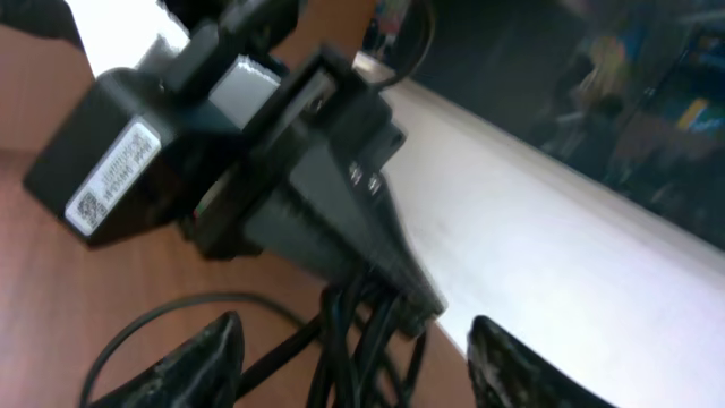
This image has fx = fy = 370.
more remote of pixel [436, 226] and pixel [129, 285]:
Pixel [436, 226].
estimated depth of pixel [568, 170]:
58.3 centimeters.
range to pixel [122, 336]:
49.8 centimeters.
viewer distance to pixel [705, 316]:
44.3 centimeters.
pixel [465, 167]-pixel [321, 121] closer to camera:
Pixel [321, 121].
